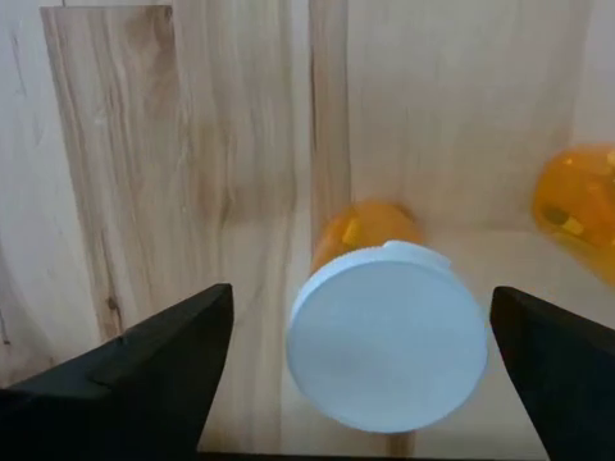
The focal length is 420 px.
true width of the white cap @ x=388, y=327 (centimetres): 4.1
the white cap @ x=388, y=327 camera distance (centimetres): 8.4
